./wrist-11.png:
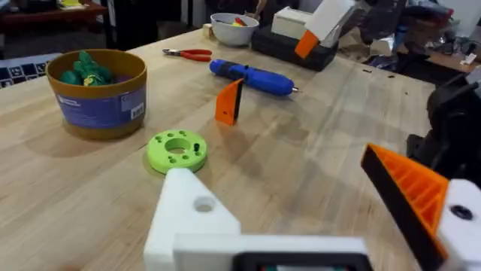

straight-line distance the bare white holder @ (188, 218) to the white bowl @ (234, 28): 766 millimeters
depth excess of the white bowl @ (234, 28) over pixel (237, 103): 314 millimeters
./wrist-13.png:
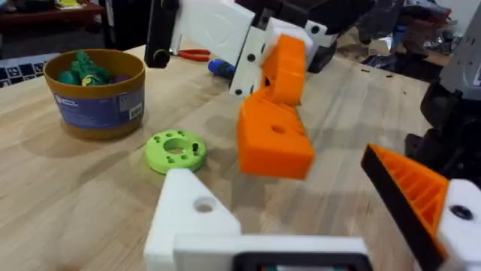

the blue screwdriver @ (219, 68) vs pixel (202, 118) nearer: pixel (202, 118)
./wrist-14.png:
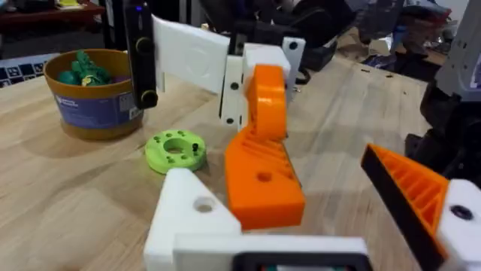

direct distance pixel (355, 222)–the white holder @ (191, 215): 305 millimeters
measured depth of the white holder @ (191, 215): 123 millimeters
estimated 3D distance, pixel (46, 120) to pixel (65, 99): 115 millimeters
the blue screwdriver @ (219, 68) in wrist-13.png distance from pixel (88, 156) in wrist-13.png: 364 millimeters
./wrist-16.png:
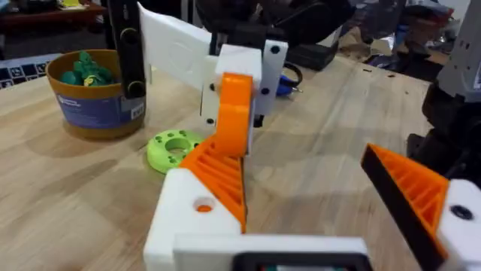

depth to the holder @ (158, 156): 384 millimeters
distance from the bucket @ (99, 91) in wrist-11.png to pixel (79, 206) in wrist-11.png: 149 millimeters
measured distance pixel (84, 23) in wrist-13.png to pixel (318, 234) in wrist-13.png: 1744 millimeters
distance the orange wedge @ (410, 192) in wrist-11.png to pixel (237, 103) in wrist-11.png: 356 millimeters
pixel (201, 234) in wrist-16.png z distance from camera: 117 millimeters
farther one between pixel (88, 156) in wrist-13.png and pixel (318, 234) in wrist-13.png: pixel (88, 156) in wrist-13.png
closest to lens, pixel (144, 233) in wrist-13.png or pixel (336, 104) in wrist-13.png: pixel (144, 233) in wrist-13.png
